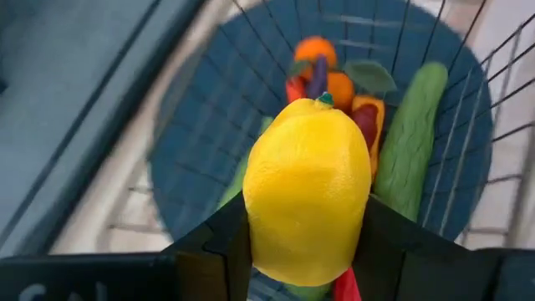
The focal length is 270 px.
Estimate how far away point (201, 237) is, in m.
0.066
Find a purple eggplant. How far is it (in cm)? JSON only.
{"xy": [316, 87], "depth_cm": 23.0}
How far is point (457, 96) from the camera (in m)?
0.265
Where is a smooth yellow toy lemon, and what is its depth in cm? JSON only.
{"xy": [307, 180], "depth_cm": 7.6}
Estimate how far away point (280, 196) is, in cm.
7.9
